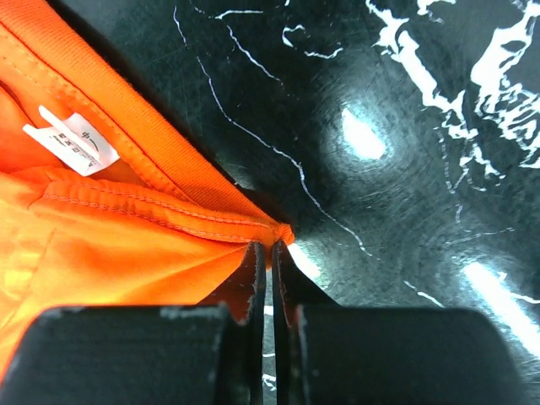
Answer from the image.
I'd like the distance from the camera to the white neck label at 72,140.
about 13.7 centimetres

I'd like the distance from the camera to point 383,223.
about 14.9 centimetres

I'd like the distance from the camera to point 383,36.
about 12.0 centimetres

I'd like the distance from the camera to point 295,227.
about 15.3 centimetres

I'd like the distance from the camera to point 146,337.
about 3.3 centimetres

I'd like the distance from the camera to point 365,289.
about 16.3 centimetres

